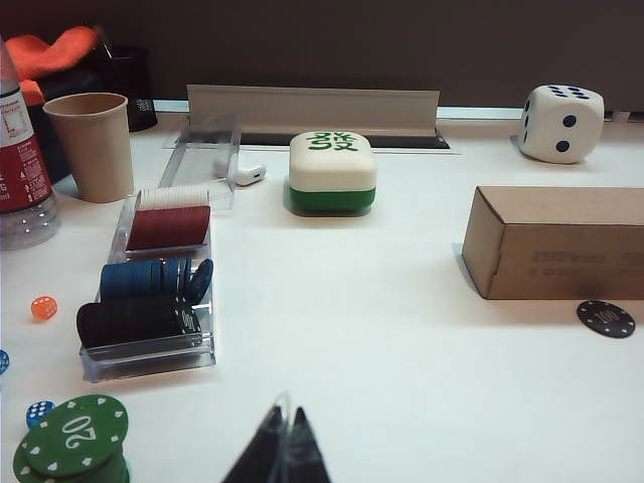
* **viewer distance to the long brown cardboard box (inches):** 13.0
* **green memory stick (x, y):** not found
